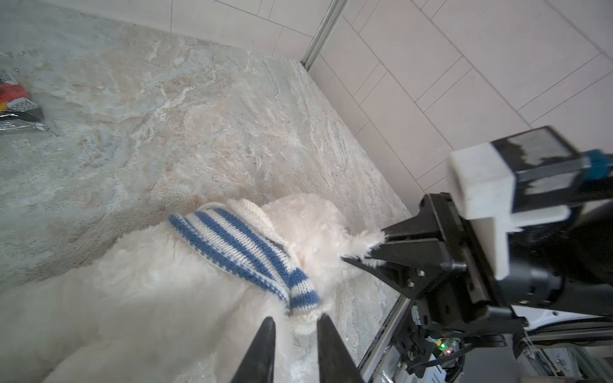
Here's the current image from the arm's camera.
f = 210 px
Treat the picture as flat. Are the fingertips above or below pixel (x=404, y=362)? above
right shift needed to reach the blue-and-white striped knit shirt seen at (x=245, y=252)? nope
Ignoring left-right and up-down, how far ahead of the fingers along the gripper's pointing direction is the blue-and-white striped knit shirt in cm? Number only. 5.8
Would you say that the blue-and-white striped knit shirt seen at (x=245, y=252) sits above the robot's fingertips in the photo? yep
